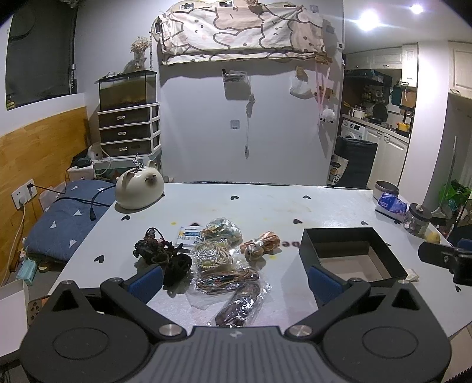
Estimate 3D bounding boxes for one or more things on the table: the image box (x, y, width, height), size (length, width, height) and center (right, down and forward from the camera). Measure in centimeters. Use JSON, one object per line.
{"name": "copper ribbon bundle", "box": [240, 231, 41, 30], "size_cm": [8.6, 6.3, 3.8], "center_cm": [5.1, 12.0, 48.9]}

